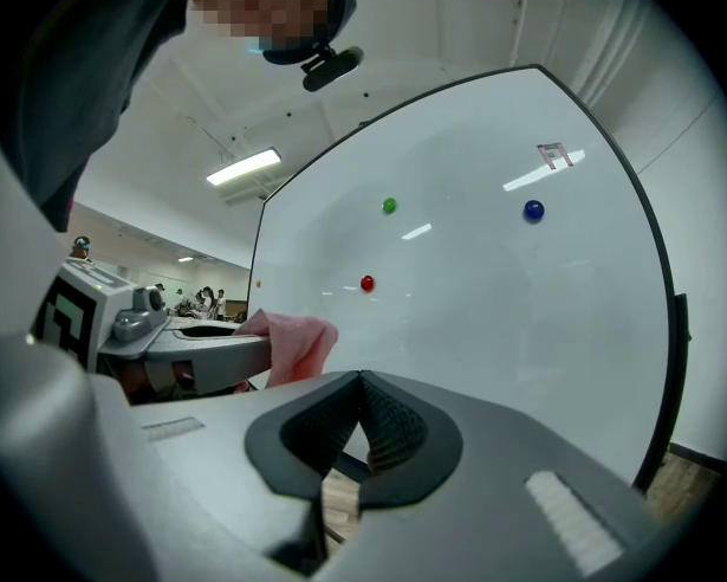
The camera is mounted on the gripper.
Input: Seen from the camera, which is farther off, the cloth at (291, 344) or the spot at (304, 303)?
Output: The spot at (304, 303)
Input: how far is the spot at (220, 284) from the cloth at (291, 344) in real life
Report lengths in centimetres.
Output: 557.0 centimetres
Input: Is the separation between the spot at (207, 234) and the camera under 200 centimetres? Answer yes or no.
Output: No
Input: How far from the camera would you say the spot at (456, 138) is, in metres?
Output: 0.256 metres
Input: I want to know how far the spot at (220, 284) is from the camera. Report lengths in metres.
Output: 4.124 metres
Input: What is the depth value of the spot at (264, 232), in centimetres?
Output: 71.6 centimetres
